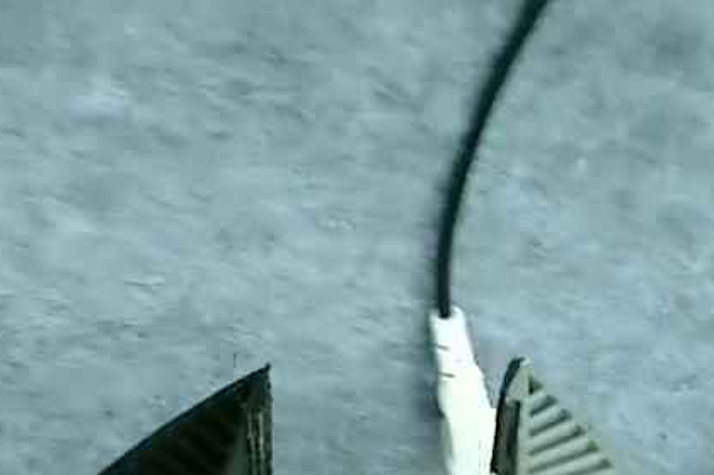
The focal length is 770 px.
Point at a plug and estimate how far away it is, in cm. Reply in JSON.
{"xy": [460, 411], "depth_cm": 17.9}
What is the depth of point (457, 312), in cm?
17.8
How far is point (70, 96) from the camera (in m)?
0.15
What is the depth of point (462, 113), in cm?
15.5
